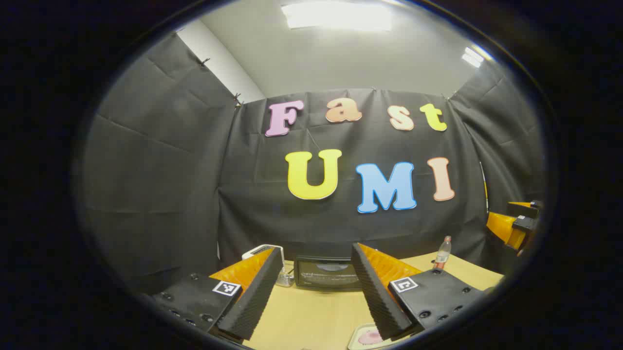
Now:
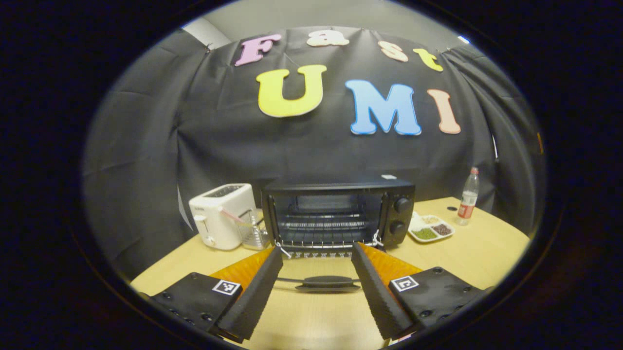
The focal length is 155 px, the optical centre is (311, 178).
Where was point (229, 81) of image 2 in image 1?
[262, 153]
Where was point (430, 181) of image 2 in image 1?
[422, 242]
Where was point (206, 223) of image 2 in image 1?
hidden
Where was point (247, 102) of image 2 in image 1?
[278, 181]
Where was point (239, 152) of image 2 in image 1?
[272, 220]
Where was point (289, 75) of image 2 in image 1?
[311, 159]
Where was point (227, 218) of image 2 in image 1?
hidden
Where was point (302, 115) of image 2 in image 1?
[321, 199]
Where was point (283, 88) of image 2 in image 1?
[307, 172]
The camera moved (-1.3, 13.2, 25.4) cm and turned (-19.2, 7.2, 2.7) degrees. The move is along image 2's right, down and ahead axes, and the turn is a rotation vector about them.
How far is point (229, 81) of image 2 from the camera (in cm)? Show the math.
Match in image 1: (262, 153)
Lens distortion: too large to triangulate
Estimated depth ≈ 59.4 cm
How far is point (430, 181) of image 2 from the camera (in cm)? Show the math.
Match in image 1: (422, 242)
Lens distortion: too large to triangulate
Estimated depth ≈ 60.9 cm
